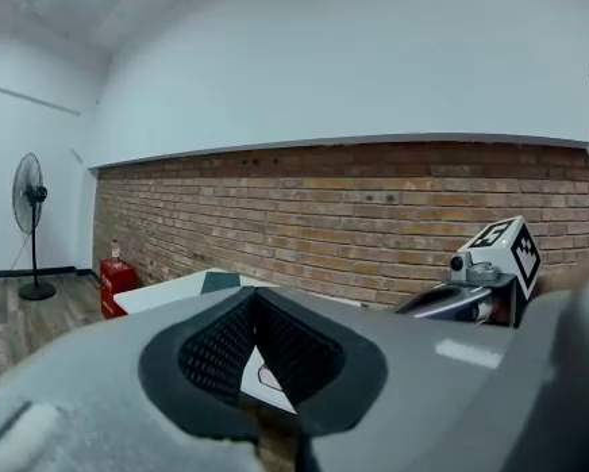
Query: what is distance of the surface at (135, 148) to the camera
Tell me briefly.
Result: Approximately 118.7 centimeters.
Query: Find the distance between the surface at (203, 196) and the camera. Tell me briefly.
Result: The camera is 115.4 centimeters from the surface at (203, 196).
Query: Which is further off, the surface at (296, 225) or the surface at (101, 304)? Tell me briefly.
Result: That would be the surface at (101, 304).
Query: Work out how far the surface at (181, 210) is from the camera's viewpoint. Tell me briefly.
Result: 122.4 centimeters or so.
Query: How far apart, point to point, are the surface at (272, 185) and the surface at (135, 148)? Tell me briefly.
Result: Looks like 121.7 centimeters.
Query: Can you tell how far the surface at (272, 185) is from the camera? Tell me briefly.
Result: It's roughly 100.2 centimeters from the lens.
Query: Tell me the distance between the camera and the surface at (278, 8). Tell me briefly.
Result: Close to 71.4 centimeters.
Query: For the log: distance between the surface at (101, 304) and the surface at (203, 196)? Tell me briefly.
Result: Straight line: 149.3 centimeters.
